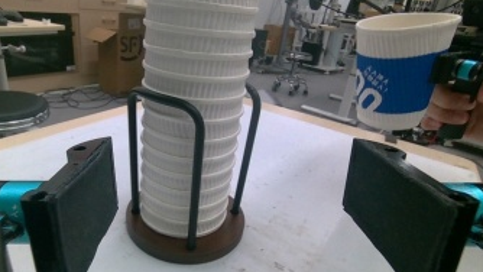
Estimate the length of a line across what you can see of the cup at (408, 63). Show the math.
Real size: about 10.4 cm
Edges: (408, 13), (408, 128)
Size in pixels = 128 - 13 = 115 px
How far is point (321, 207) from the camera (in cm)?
33.7
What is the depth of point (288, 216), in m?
0.317
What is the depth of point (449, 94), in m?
0.321
